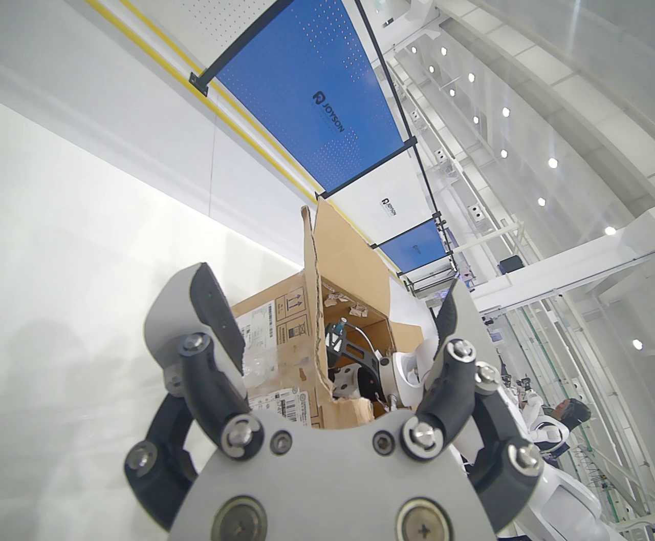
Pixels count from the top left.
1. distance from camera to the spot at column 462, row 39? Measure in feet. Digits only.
19.3
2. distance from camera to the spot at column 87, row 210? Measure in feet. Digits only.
0.9
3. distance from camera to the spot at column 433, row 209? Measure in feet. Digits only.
10.7
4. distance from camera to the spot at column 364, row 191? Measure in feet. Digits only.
9.1
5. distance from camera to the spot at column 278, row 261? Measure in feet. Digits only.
1.8
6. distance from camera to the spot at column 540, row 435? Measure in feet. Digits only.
6.6
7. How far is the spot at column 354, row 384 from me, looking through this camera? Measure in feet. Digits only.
1.2
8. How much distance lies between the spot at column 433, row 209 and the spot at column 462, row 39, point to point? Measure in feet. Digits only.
20.3
